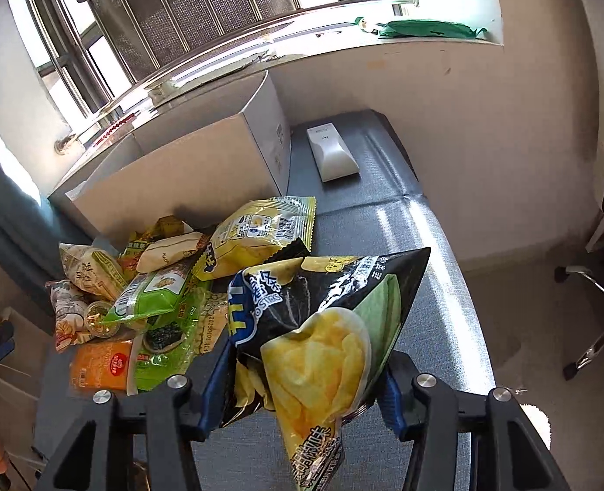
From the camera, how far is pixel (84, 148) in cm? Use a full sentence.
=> The photo places pixel (84, 148) at a depth of 71.6 cm.
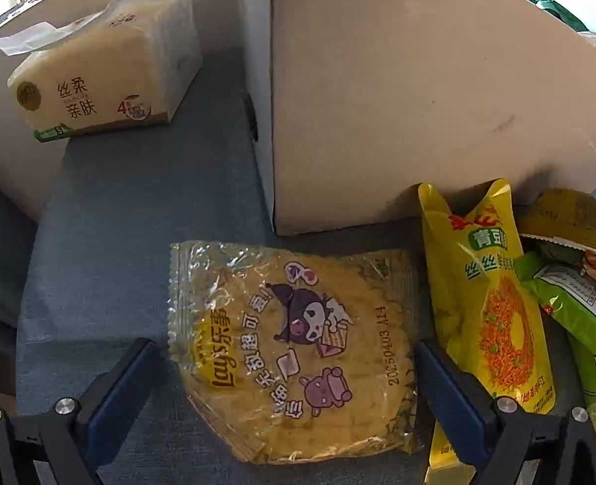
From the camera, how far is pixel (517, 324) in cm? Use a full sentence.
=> The photo places pixel (517, 324) at a depth of 9.8 cm.
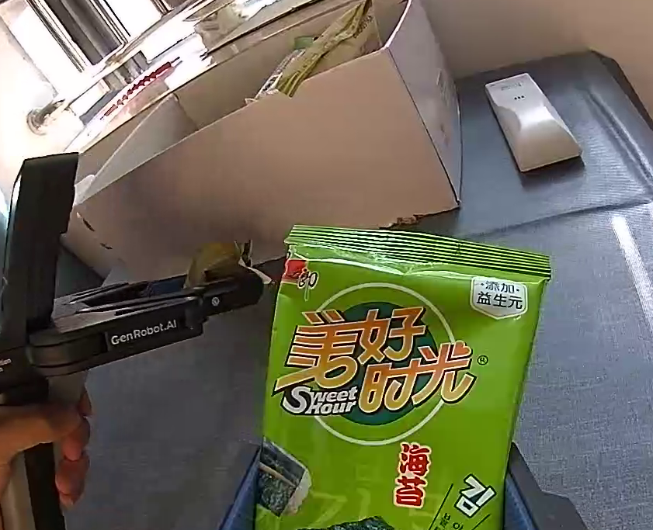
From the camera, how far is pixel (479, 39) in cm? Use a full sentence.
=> The photo places pixel (479, 39) at a depth of 43.1 cm.
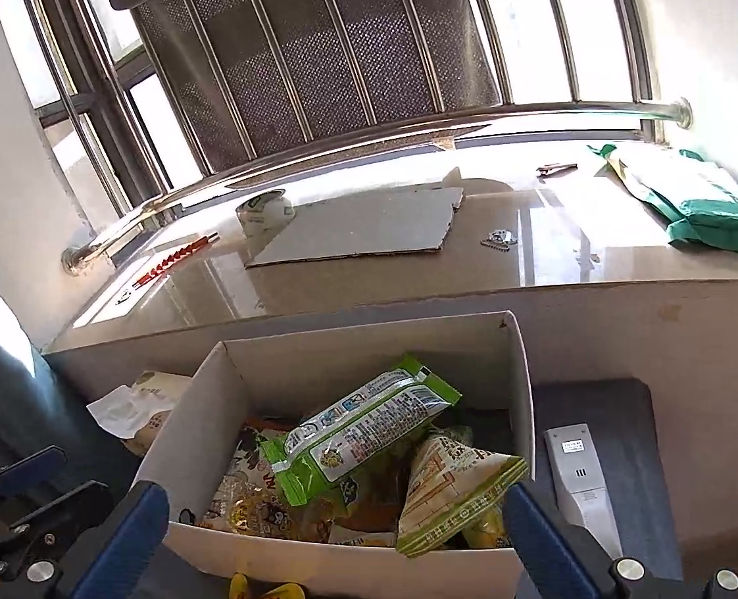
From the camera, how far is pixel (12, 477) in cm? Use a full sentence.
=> The photo places pixel (12, 477) at a depth of 16.1 cm.
